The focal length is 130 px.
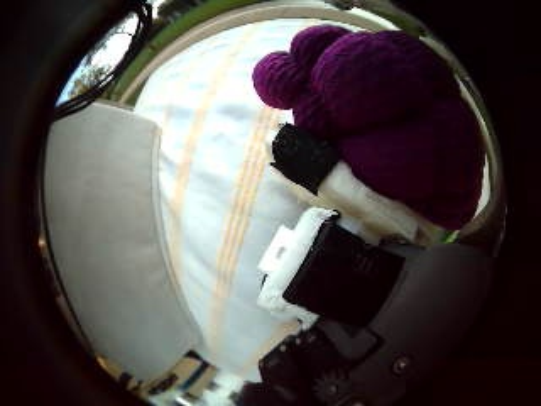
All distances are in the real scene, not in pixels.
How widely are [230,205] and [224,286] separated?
73 millimetres

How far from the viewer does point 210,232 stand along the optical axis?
0.304 feet

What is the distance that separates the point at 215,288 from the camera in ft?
0.32

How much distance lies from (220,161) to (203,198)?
0.103ft

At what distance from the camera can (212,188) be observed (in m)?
0.09

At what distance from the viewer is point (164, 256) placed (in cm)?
11.2

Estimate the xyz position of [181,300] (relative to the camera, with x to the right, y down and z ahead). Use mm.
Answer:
(-113, 130, 115)

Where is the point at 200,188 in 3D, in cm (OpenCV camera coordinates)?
(-5.4, -0.9, 9.3)

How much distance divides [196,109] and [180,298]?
21.5 cm

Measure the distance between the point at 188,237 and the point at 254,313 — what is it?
0.295 ft

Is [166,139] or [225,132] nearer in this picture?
[225,132]

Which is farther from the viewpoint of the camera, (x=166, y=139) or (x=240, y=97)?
(x=166, y=139)

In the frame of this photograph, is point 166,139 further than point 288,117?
Yes

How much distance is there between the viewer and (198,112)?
0.09 meters

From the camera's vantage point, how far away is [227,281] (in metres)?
0.09

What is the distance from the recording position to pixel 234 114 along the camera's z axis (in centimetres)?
8.0

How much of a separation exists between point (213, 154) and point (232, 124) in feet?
0.09

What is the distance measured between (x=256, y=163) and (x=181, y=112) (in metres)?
0.11

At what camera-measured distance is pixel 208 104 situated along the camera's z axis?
0.284ft

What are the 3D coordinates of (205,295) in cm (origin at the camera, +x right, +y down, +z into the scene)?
(-6.6, 9.9, 10.4)

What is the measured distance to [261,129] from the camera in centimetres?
7.5
